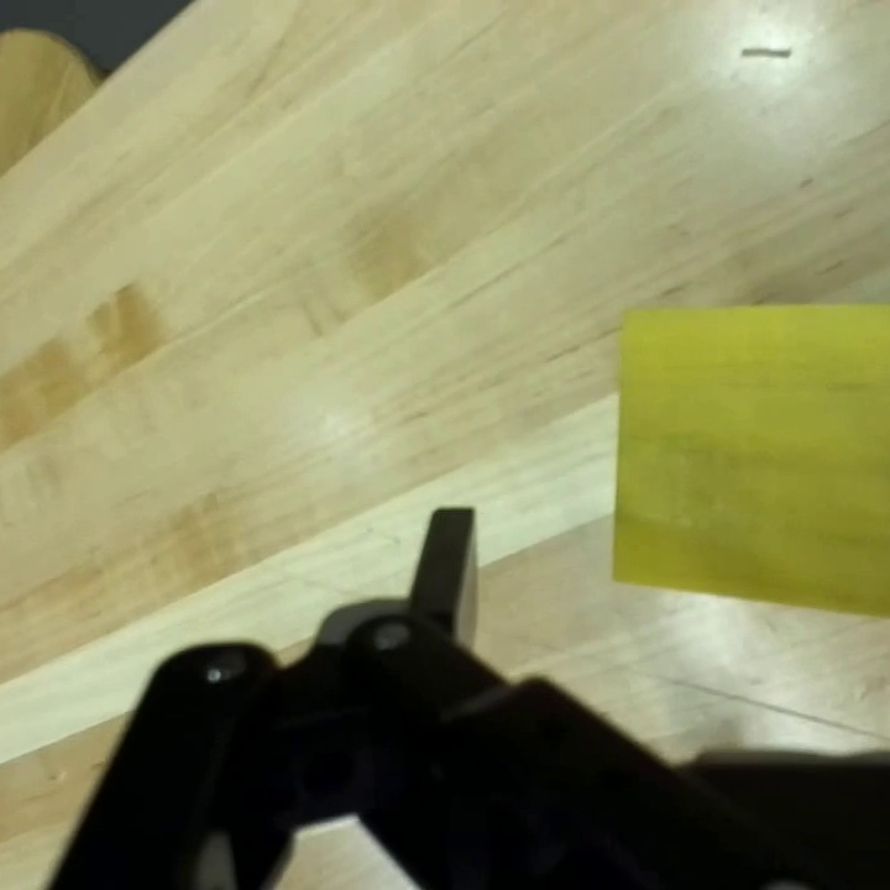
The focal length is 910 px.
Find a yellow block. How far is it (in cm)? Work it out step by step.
Location: (776, 393)
Opposite edges: (771, 599), (783, 306)
Size in pixels = sqrt((783 - 771)^2 + (599 - 306)^2) = 293 px
Actual size ≈ 4.9 cm
Distance = focal length * actual size / size in pixels = 910 * 4.9 / 293 = 15.2 cm
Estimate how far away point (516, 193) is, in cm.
23.9
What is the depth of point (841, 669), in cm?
19.7
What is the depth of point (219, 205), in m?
0.29
